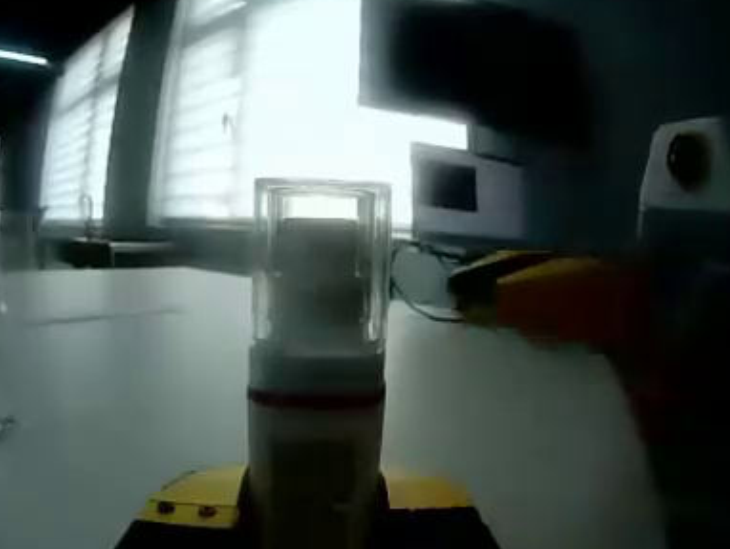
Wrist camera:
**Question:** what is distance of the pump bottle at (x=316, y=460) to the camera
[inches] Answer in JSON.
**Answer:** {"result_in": 3.1}

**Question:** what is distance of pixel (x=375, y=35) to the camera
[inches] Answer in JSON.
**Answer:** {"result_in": 34.3}

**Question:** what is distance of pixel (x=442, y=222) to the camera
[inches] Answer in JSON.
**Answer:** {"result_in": 37.4}

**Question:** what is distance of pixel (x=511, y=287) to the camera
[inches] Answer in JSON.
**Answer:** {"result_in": 4.3}

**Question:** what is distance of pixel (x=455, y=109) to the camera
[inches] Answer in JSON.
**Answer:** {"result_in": 35.7}

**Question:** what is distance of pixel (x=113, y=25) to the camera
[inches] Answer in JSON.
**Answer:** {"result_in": 96.9}

